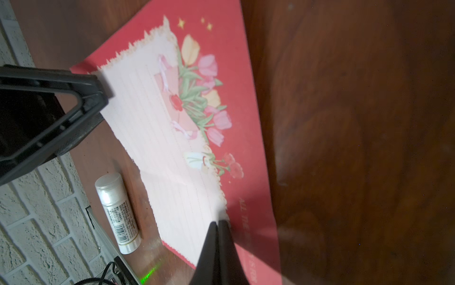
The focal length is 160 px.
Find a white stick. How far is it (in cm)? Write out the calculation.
Position in the image: (117, 209)
Endpoints: (106, 174), (132, 252)
Size in pixels = √((132 − 106)² + (252 − 174)²) = 82 px
Real size ≈ 10.0 cm
Depth = focal length × real size ÷ size in pixels = 160 × 10.0 ÷ 82 = 19.5 cm
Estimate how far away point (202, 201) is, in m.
0.10
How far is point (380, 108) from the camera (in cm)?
4.1
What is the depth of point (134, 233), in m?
0.20
